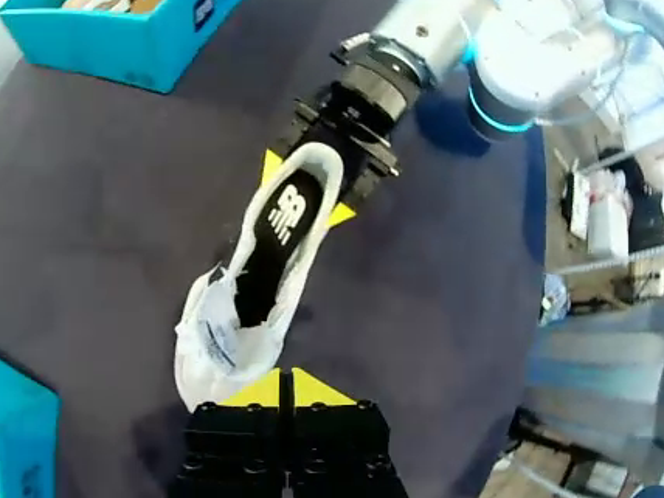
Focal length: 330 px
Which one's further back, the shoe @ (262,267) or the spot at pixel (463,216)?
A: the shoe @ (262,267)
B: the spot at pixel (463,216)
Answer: B
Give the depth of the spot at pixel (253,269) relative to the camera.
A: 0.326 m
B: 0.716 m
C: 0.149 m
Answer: A
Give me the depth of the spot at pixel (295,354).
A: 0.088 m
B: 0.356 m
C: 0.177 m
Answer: B
